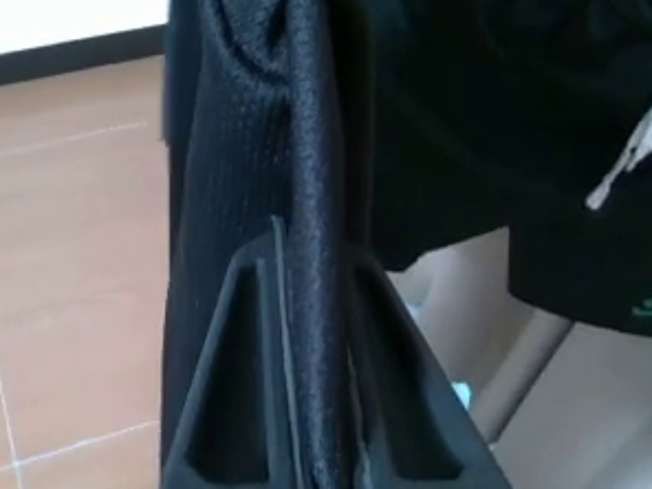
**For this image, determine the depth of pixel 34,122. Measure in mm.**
Around 1673 millimetres.

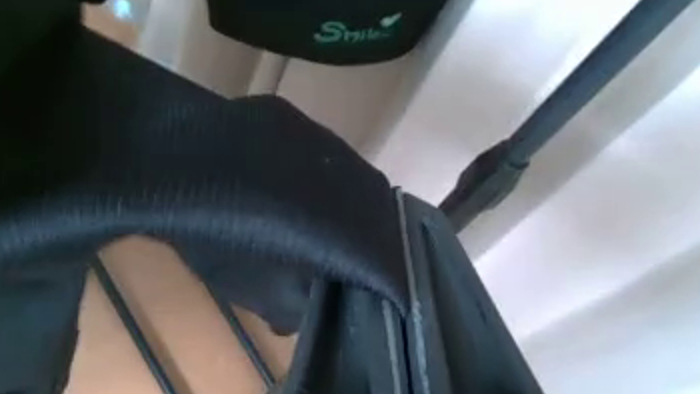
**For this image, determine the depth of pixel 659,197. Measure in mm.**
Around 607 millimetres.

